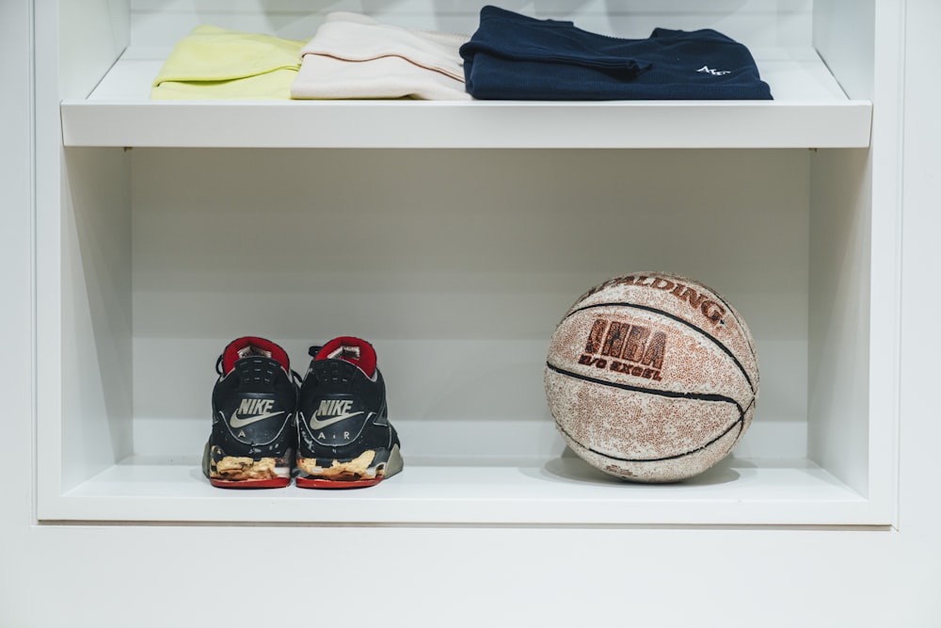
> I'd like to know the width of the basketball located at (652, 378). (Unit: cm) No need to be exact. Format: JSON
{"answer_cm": 23}
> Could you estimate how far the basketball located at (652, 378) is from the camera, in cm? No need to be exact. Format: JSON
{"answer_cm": 141}
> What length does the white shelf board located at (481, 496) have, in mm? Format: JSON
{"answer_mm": 893}
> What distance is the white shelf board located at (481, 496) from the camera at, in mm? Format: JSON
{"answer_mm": 1427}
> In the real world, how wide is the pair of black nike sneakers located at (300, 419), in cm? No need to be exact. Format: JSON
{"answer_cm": 20}
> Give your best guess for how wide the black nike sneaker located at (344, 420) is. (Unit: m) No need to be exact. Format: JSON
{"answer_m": 0.10}
